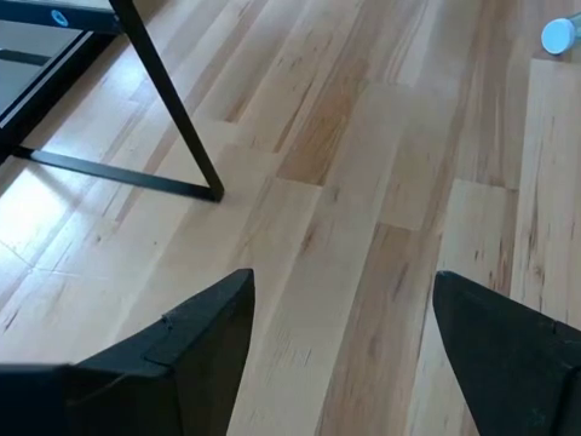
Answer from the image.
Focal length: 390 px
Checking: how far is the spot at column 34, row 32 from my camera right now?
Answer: 42 cm
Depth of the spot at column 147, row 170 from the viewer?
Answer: 31 cm
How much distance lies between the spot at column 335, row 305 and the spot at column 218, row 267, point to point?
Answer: 8 cm
